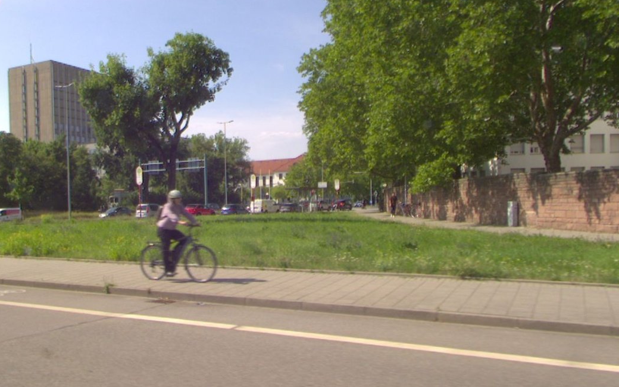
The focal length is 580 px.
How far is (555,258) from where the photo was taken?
13.5 meters

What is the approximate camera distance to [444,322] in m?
8.39

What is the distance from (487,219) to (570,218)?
6727mm

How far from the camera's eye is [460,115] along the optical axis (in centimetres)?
3046

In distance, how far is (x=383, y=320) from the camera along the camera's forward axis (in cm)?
842

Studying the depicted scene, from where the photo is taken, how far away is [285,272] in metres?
12.3

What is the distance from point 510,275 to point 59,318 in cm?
787

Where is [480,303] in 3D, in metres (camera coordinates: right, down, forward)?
(2.43, 1.56, 9.04)

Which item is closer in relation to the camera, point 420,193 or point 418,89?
point 418,89

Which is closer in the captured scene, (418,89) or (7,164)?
(418,89)

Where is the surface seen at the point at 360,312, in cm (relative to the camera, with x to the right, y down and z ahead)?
(72, 169, 880)

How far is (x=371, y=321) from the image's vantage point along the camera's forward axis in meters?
8.37

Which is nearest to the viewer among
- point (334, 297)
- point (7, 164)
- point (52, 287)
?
point (334, 297)

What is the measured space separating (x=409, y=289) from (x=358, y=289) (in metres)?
0.84

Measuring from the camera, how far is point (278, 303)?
932 centimetres

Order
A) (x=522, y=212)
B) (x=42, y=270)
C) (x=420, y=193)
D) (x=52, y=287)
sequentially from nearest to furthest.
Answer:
(x=52, y=287) → (x=42, y=270) → (x=522, y=212) → (x=420, y=193)

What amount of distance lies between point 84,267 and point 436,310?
8.60m

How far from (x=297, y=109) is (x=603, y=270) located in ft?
125

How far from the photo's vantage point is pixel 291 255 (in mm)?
14128

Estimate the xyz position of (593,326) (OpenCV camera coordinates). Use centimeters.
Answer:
(340, 157, 781)

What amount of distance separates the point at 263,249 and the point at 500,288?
775 centimetres

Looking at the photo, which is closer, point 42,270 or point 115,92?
point 42,270

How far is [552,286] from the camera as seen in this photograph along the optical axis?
1064cm
